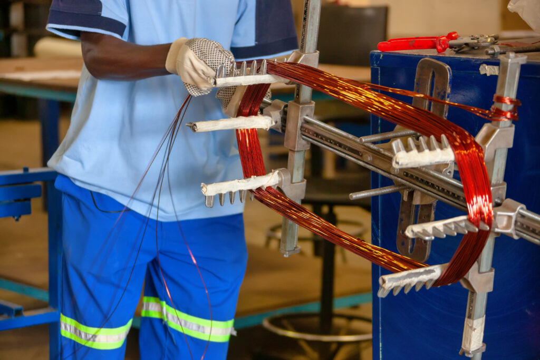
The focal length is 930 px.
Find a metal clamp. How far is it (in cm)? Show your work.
Pixel: (508, 217)
Opposite edges: (504, 234), (510, 198)
Apparent span = √((510 - 504)² + (234 - 198)²) = 36 px
Actual span ≈ 7.1 cm
Depth = focal length × actual span / apparent span = 930 × 7.1 / 36 = 183.4 cm
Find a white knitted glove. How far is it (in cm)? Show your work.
Pixel: (197, 62)
Opposite edges: (165, 63), (233, 60)
Apparent span = √((233 - 165)² + (63 - 60)²) = 68 px
Actual span ≈ 16.2 cm
Depth = focal length × actual span / apparent span = 930 × 16.2 / 68 = 221.6 cm
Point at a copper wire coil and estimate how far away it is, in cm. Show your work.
Pixel: (394, 115)
Opposite edges: (243, 100), (491, 217)
Apparent span = √((491 - 243)² + (217 - 100)²) = 274 px
Actual span ≈ 57.7 cm
Depth = focal length × actual span / apparent span = 930 × 57.7 / 274 = 195.8 cm
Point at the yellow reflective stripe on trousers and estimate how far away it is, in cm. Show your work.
Pixel: (187, 321)
Opposite edges: (143, 306), (229, 336)
Apparent span = √((229 - 143)² + (336 - 306)²) = 91 px
Actual span ≈ 27.1 cm
Depth = focal length × actual span / apparent span = 930 × 27.1 / 91 = 277.0 cm
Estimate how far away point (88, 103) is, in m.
2.636
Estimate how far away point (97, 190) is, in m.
2.589
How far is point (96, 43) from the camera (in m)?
2.449
